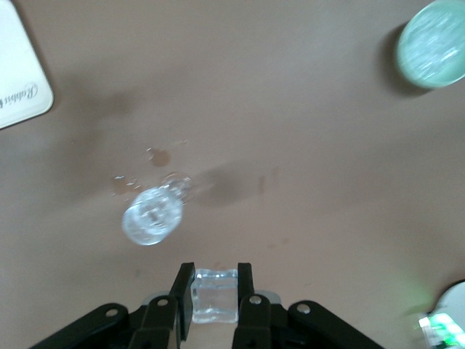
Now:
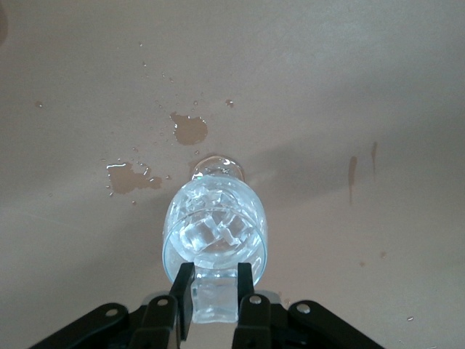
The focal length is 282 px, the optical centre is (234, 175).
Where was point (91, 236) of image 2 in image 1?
[101, 220]
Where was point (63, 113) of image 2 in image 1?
[86, 146]
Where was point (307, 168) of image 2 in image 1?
[233, 182]
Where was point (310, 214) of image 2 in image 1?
[236, 212]
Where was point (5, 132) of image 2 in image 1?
[54, 157]
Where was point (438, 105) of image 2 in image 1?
[315, 144]
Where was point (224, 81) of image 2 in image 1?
[179, 129]
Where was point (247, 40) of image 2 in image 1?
[193, 105]
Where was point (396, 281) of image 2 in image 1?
[297, 258]
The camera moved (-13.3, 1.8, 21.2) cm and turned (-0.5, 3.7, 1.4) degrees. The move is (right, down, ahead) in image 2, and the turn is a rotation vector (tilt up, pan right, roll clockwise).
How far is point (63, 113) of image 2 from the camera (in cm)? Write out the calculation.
Match in image 1: (86, 146)
Lens distortion: small
Corrected for the turn = (86, 146) rotated by (0.5, -3.7, -1.4) degrees = (61, 146)
Disparity in y = 146 - 113 = 33 px
Pixels from centre = 146 - 175 = -29 px
Depth = (focal length × move down - pixels from centre × move ahead) / disparity = (282 × 1.8 - (-29) × 21.2) / 33 = (507.6 - (-614.8)) / 33 = 1122.4 / 33 = 34.0 cm
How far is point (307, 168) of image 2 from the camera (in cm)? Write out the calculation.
Match in image 1: (233, 182)
Lens distortion: small
Corrected for the turn = (233, 182) rotated by (0.5, -3.7, -1.4) degrees = (215, 180)
Disparity in x = 215 - 307 = -92 px
Pixels from centre = 215 - 234 = -19 px
Depth = (focal length × move right - pixels from centre × move ahead) / disparity = (282 × (-13.3) - (-19) × 21.2) / (-92) = (-3750.6 - (-402.8)) / (-92) = -3347.8 / (-92) = 36.4 cm
